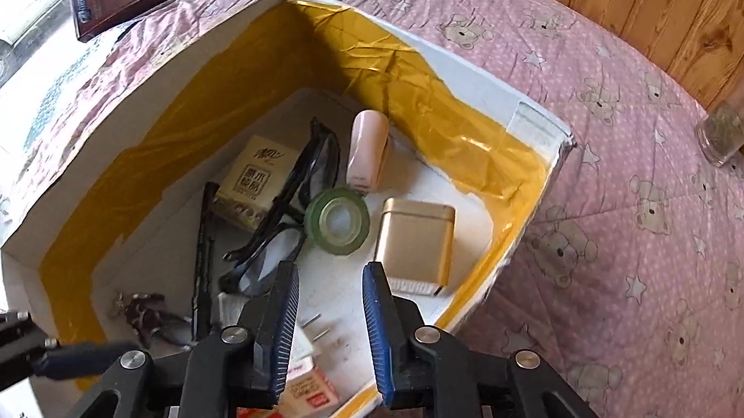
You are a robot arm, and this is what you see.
### Which one is deeper in the image, the gold tin or the pink case?
The pink case.

### Need depth of the green tape roll from the camera.
Approximately 8.9 inches.

### Estimate the actual length of the beige carton.
Approximately 2.9 inches.

### how wide would u say the green tape roll is
Approximately 1.7 inches.

